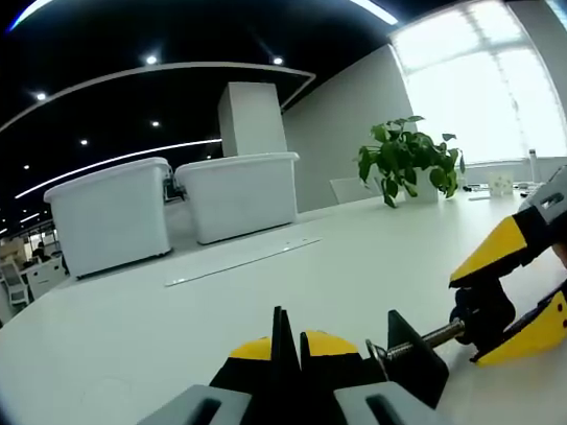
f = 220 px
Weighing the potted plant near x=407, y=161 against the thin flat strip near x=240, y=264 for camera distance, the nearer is the thin flat strip.
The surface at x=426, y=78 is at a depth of 5.6 ft.
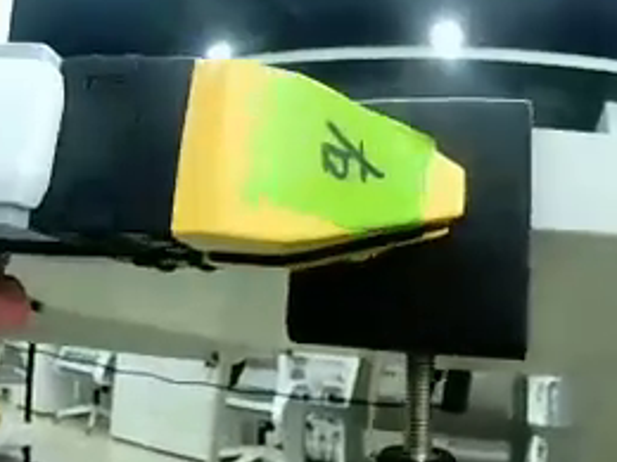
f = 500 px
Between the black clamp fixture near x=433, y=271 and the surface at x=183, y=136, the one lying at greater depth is the black clamp fixture near x=433, y=271.
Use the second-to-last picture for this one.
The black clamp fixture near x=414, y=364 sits 0.2 ft from the camera.
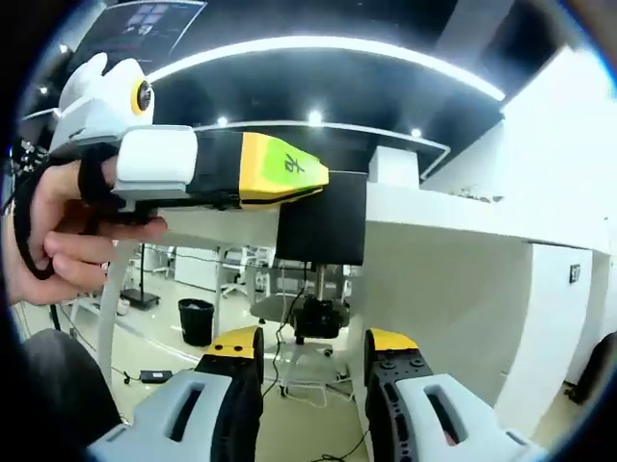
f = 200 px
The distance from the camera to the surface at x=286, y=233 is 0.4 ft.
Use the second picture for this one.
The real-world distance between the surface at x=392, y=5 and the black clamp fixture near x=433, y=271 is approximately 10.6 ft.
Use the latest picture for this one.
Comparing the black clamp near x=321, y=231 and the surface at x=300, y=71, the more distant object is the surface at x=300, y=71.
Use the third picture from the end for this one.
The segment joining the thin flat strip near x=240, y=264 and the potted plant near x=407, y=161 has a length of 2.0 ft.
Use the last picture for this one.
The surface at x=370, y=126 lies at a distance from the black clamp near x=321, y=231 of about 11.0 ft.
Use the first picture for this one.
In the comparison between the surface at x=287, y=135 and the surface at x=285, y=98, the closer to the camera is the surface at x=285, y=98.
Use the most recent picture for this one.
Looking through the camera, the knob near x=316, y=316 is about 0.4 ft away.
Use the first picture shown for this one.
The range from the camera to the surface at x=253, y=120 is 9.3 ft.
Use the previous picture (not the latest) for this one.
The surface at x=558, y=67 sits 9.6 ft from the camera.
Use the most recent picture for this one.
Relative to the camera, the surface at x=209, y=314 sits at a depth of 3.5 ft.
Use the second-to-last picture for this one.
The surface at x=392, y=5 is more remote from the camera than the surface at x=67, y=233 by 9.4 ft.
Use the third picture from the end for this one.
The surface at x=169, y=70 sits 7.6 ft from the camera.
